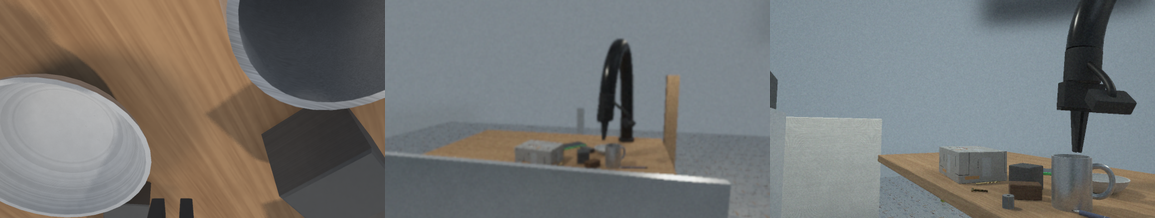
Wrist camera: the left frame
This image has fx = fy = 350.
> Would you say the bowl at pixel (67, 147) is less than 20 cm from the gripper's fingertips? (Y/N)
Y
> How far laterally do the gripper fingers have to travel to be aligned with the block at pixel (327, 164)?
8 cm right
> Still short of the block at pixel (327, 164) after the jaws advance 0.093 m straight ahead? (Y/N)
N
